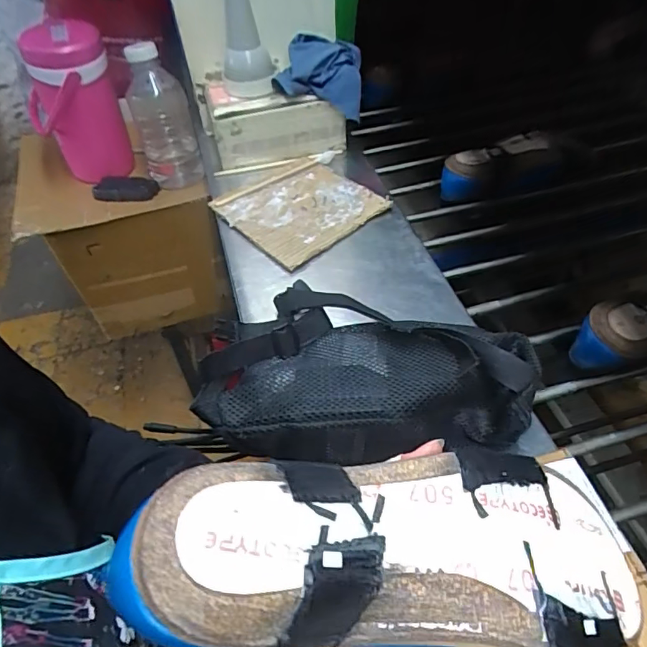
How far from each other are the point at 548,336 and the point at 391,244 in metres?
0.211

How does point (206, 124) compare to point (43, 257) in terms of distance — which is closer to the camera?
point (206, 124)

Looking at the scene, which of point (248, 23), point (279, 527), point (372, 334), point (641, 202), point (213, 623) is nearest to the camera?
point (213, 623)

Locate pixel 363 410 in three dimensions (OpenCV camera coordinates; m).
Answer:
(0.029, 0.064, 0.357)

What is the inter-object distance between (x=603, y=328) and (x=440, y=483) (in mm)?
353

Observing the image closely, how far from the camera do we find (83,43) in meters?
0.727

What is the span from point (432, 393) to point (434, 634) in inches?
7.86

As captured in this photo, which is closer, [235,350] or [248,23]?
[235,350]

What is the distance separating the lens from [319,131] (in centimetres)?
70.6

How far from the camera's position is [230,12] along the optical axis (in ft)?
2.176

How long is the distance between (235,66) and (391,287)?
41.7cm

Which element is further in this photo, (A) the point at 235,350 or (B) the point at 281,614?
(A) the point at 235,350

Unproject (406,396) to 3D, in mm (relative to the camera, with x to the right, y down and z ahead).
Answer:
(63, 55, 370)

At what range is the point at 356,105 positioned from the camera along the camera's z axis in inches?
28.97

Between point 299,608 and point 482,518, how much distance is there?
0.086 m

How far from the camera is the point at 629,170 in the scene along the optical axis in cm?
75.6

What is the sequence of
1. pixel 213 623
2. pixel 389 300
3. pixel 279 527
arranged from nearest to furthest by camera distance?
pixel 213 623, pixel 279 527, pixel 389 300

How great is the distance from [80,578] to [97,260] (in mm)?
764

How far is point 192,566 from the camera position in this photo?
0.163 m

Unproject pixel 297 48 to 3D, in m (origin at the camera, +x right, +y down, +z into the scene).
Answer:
(-0.037, -0.384, 0.679)

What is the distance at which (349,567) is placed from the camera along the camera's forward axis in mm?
183

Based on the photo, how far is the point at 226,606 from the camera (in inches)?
6.35

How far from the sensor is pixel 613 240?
2.186ft
